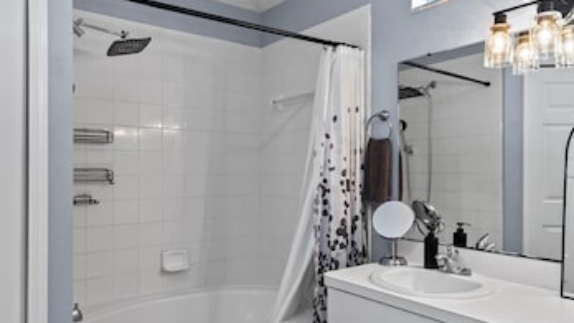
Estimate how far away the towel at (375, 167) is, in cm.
231.4
